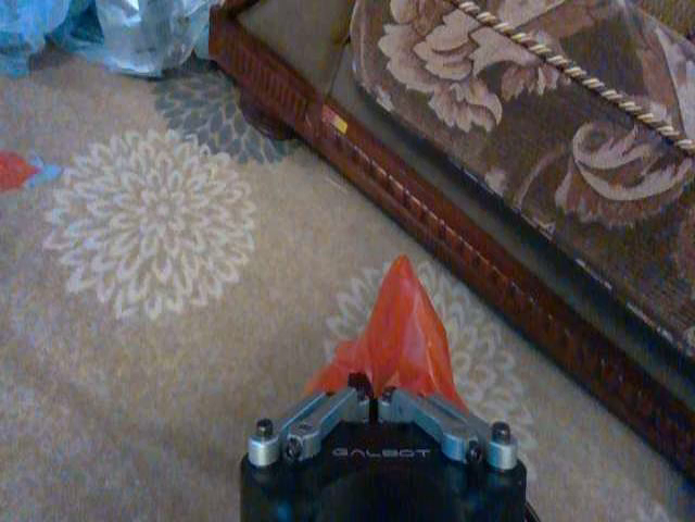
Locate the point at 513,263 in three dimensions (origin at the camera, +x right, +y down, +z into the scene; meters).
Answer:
(0.303, -0.003, 0.669)

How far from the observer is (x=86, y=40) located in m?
0.714

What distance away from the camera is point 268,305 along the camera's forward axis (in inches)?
24.52

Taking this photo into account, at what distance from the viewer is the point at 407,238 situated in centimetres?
83.3

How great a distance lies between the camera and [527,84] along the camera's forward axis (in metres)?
0.456

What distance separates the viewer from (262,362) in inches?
22.53

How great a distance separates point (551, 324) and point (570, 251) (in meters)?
0.198

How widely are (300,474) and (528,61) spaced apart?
47.7 cm

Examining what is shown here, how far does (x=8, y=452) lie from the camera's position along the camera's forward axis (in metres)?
0.414

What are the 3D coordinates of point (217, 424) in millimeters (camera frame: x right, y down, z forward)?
(-195, 171, 506)

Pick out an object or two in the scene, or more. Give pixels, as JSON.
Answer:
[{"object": "bag", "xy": [392, 332]}]

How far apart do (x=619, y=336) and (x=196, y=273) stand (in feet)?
2.489

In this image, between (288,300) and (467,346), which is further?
(467,346)

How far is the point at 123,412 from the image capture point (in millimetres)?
471

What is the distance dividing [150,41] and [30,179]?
29.2cm

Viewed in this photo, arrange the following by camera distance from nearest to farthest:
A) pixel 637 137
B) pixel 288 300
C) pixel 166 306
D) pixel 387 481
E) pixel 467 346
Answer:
pixel 387 481 < pixel 637 137 < pixel 166 306 < pixel 288 300 < pixel 467 346

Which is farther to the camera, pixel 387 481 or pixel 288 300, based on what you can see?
pixel 288 300

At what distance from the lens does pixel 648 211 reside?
0.456 metres
